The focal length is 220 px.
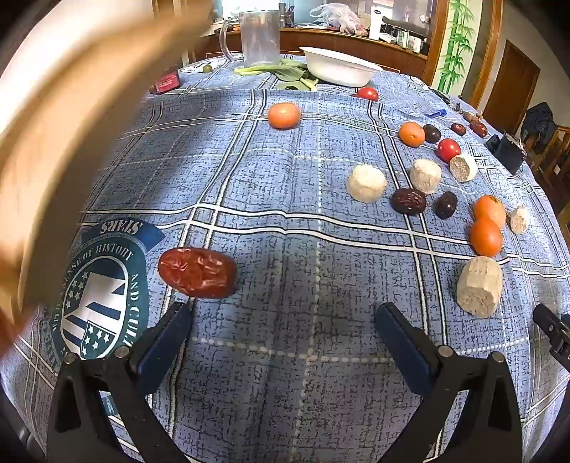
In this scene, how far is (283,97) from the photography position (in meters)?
0.25

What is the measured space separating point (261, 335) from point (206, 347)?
0.097ft

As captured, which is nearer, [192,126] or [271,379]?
[271,379]

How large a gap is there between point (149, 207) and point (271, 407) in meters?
0.16

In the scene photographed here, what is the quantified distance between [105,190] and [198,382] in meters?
0.20

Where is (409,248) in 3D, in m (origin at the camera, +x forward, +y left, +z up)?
(0.131, -0.085, -0.006)

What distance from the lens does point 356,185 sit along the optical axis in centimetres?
14.6

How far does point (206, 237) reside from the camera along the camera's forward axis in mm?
134

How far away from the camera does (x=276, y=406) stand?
0.08 metres

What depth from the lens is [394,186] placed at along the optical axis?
0.16 m

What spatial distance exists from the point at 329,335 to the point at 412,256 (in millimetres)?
77

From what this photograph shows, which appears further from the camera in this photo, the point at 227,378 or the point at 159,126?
the point at 159,126

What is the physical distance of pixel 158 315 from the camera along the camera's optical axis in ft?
0.35

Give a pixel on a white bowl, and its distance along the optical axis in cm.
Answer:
(338,66), 25.3 cm

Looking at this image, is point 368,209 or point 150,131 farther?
point 150,131

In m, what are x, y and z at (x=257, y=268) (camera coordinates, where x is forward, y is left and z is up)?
(0.123, 0.015, -0.016)

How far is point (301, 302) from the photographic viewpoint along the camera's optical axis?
0.366 ft

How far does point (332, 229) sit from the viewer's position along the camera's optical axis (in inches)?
5.42

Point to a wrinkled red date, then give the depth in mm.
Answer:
(197, 272), 101 mm
